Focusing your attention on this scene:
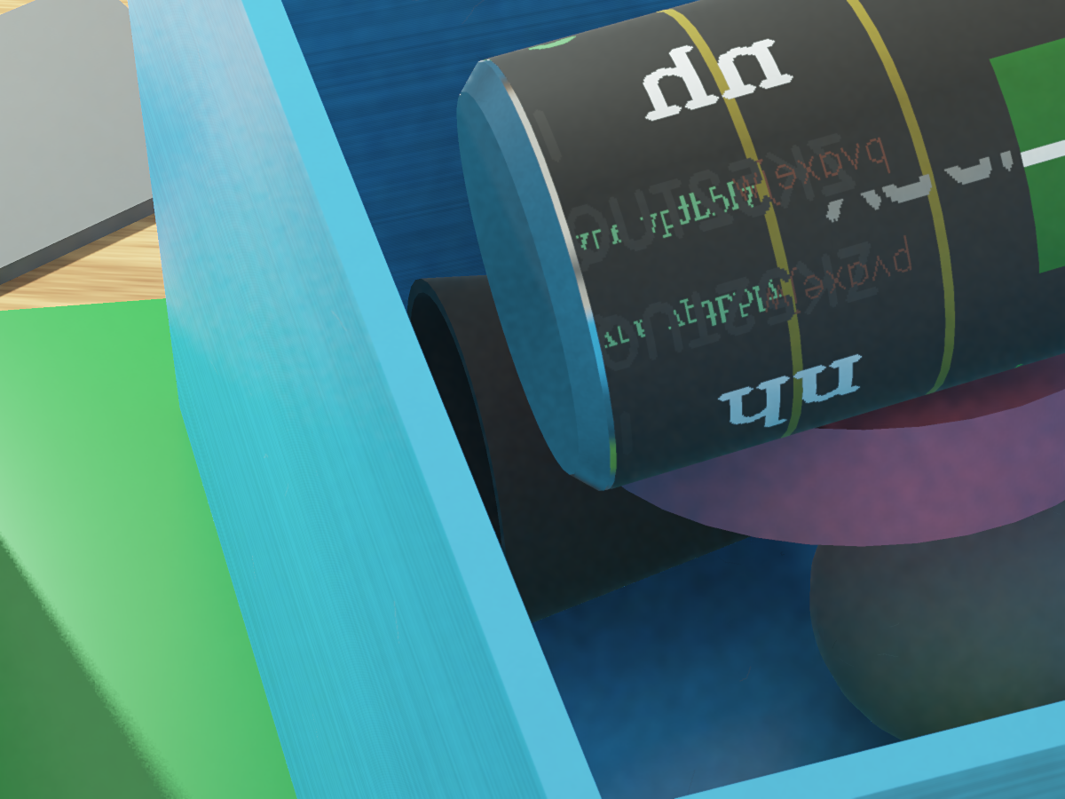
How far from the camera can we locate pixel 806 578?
58.8 cm

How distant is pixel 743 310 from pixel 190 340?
0.195 metres

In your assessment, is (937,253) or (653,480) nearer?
(937,253)

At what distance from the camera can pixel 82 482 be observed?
24.10 inches

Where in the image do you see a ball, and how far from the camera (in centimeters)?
(945,625), 50.9 centimeters

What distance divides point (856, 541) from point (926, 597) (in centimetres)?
5.4

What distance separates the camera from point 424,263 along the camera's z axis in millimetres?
614

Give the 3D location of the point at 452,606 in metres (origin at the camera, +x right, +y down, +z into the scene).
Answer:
(-0.010, 0.025, 0.311)

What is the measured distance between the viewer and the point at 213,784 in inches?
21.67

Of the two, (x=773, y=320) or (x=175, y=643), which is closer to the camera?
(x=773, y=320)

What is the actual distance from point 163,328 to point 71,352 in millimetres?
24

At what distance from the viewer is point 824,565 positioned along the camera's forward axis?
53.3cm

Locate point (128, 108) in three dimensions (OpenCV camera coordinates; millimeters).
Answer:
(-109, -78, 703)

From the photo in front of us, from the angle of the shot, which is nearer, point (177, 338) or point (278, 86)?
point (278, 86)

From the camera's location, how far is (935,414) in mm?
454

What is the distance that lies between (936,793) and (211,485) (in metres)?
0.329

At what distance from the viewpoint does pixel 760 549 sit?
594 mm

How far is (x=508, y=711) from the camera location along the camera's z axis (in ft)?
0.949
